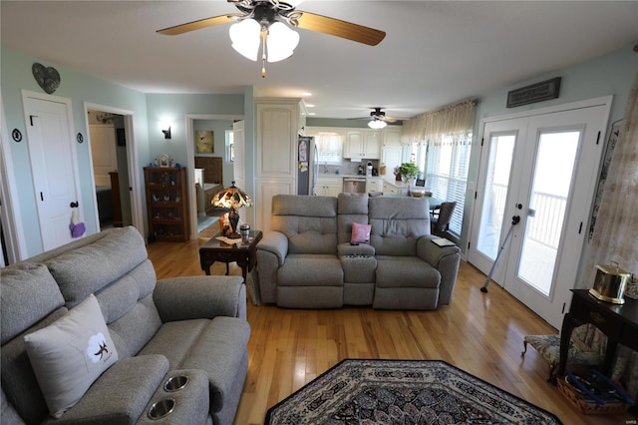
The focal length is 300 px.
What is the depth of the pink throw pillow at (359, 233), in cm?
334.2
